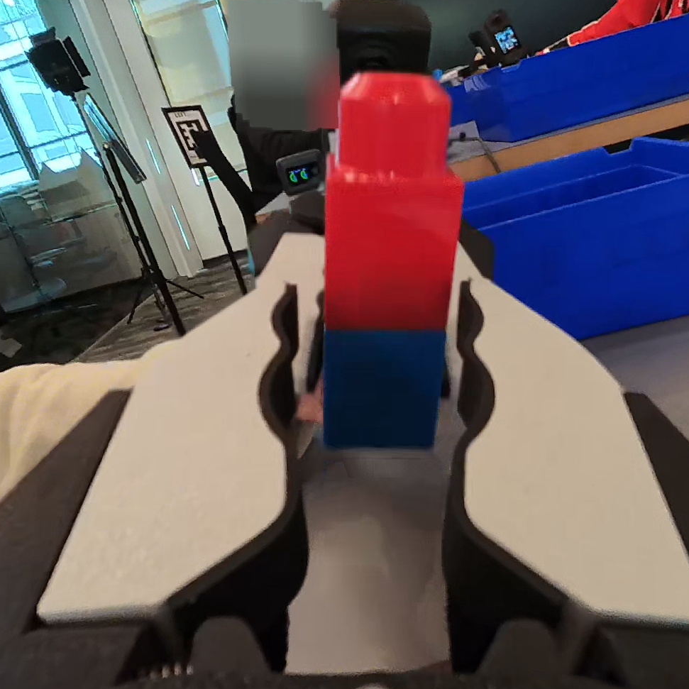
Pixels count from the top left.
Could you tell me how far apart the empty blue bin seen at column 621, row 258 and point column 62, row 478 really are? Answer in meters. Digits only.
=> 0.376
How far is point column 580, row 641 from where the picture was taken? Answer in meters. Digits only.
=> 0.063
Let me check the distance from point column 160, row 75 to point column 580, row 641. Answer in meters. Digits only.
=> 5.597
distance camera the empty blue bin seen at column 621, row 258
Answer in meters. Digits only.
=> 0.370
